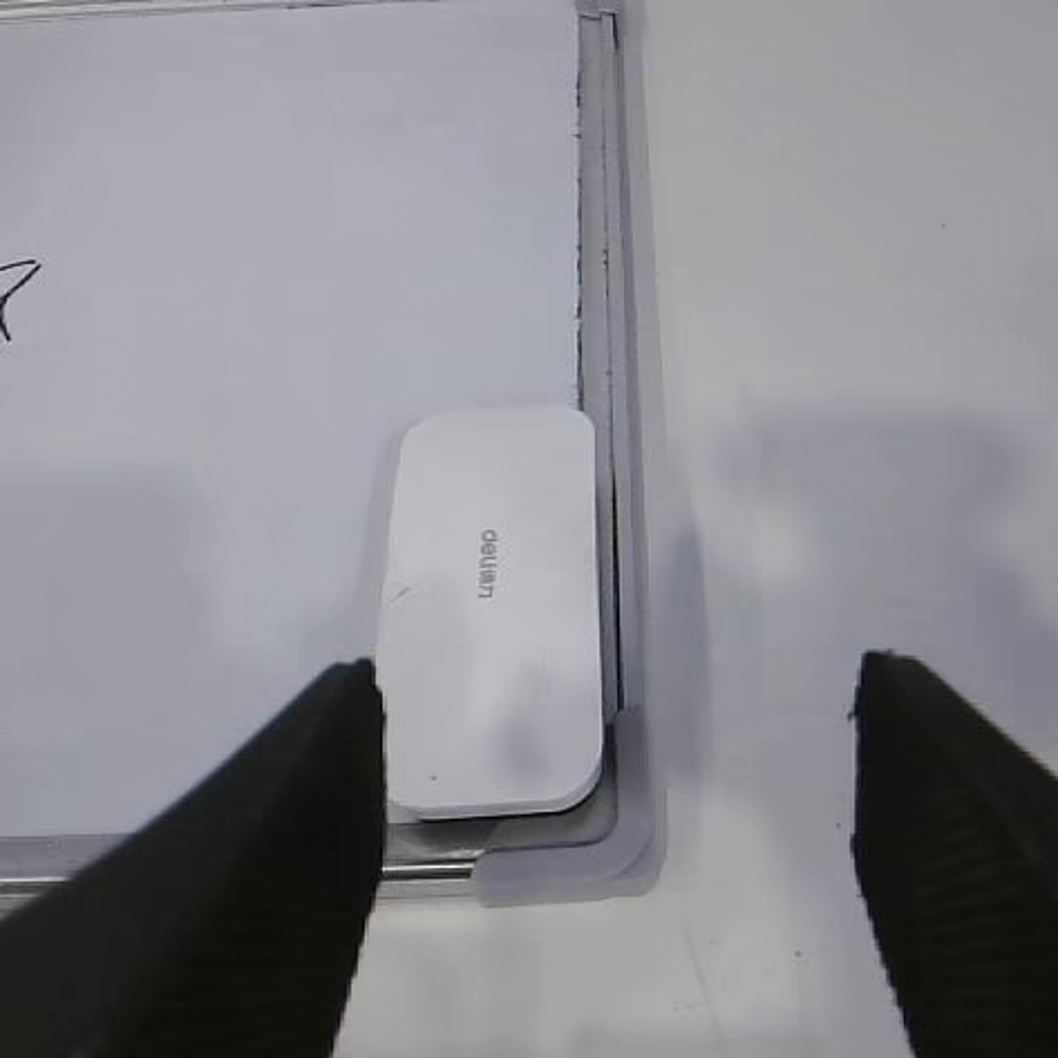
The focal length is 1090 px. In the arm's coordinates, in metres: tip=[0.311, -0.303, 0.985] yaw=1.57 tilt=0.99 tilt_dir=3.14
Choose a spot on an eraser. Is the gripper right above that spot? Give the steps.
Eraser: pixel (495, 609)
Going straight down, the gripper lands at: (600, 999)
Offset right in the image ~ -0.029 m
Offset up in the image ~ 0.094 m
Image right, in the arm's axes = (cos(yaw), sin(yaw)) = (cos(1.57), sin(1.57)) = (0.001, 1.000)
Image up, in the arm's axes = (-sin(yaw), cos(yaw)) = (-1.000, 0.001)
Move = offset right * image right + offset up * image up = -0.029 * (0.001, 1.000) + 0.094 * (-1.000, 0.001) = (-0.094, -0.029) m
New position = tip + move = (0.311, -0.303) + (-0.094, -0.029) = (0.217, -0.332) m
Distance to move = sqrt((-0.094)**2 + (-0.029)**2) = 0.098 m
Lined up (within 0.02 m)? 0.098 >= 0.02, so no
